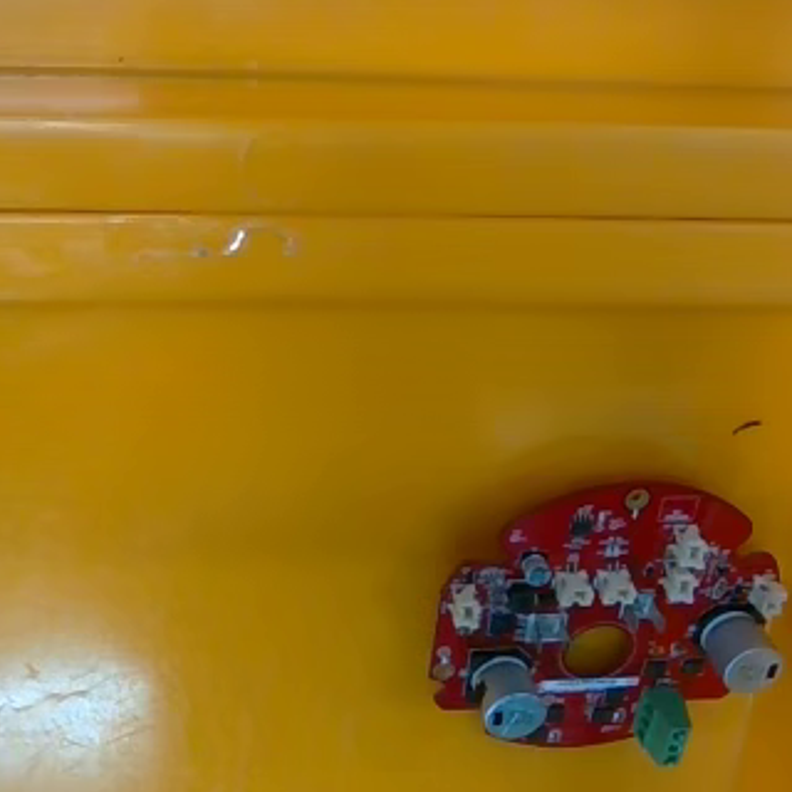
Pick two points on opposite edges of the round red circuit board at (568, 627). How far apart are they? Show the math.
Real span ~ 8.7 cm
Edges: (439, 682), (742, 554)
Span in the image = sqrt((742 - 439)**2 + (682 - 554)**2) = 329 px
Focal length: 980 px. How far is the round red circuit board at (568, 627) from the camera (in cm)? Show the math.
Depth = focal length * real span / span in the image = 980 * 8.7 / 329 = 25.9 cm
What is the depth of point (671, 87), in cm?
22.0
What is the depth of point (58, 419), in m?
0.237
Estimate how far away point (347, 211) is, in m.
0.161
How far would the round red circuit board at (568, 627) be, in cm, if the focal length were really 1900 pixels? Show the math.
Depth = focal length * real span / span in the image = 1900 * 8.7 / 329 = 50.2 cm
